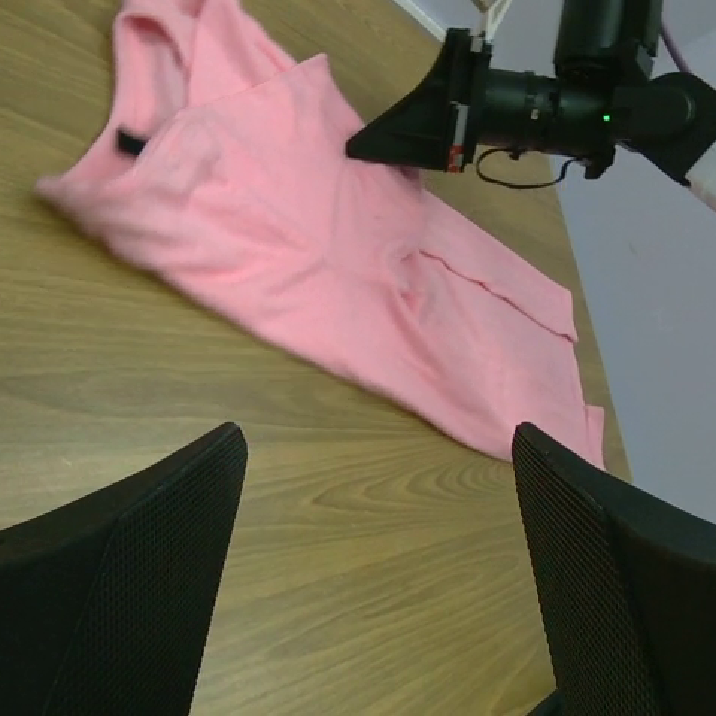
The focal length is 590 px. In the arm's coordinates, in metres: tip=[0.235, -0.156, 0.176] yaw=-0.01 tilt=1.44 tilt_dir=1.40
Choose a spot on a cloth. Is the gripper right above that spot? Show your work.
Cloth: at (327, 252)
Going straight down, the gripper lands at: (81, 524)
Offset right in the picture ≈ 0.117 m
Offset up in the picture ≈ 0.208 m
Picture right, in the arm's axes = (cos(yaw), sin(yaw)) = (cos(-0.01), sin(-0.01)) = (1.000, -0.010)
Picture up, in the arm's axes = (-sin(yaw), cos(yaw)) = (0.010, 1.000)
Move = offset right · picture right + offset up · picture up = 0.117 · (1.000, -0.010) + 0.208 · (0.010, 1.000) = (0.119, 0.207) m
New position = tip + move = (0.235, -0.156) + (0.119, 0.207) = (0.354, 0.051) m
Distance to move = √(0.119² + 0.207²) = 0.239 m
Lined up (within 0.02 m)? 0.239 ≥ 0.02, so no
